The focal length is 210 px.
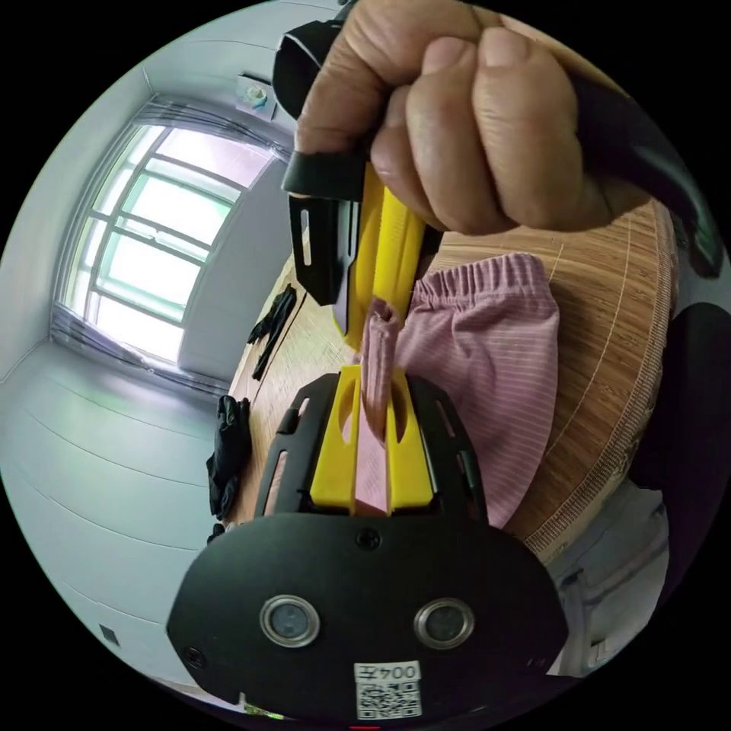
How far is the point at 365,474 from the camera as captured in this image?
0.812 feet

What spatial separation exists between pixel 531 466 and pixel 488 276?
16.6cm

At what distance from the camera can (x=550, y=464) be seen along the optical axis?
121 millimetres

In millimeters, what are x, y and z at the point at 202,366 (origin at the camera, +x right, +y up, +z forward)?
(-2103, 75, 2263)

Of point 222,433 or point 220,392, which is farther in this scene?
point 220,392

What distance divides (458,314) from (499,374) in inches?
2.94

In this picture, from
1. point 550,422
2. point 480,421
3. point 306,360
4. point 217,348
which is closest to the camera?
point 550,422

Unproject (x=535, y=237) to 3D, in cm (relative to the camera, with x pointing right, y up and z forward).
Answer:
(19.8, 16.0, 17.6)

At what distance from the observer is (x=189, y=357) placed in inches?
83.80

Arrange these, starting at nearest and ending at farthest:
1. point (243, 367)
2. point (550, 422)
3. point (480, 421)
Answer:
point (550, 422) < point (480, 421) < point (243, 367)

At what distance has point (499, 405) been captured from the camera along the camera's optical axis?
15.4 cm

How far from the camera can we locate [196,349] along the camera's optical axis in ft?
7.009

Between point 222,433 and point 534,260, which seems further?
point 222,433

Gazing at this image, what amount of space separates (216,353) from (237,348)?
0.293 meters

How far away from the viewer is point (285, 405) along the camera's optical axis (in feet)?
1.866

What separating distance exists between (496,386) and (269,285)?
8.455ft

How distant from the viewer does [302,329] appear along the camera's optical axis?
2.149 feet

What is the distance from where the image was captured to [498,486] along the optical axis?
136mm

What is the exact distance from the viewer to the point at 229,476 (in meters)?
0.753

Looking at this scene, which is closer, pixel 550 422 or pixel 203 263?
pixel 550 422

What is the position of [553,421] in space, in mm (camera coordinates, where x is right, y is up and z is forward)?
(148, -39, 131)

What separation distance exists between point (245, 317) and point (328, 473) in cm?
269.0

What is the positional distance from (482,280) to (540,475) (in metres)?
0.177
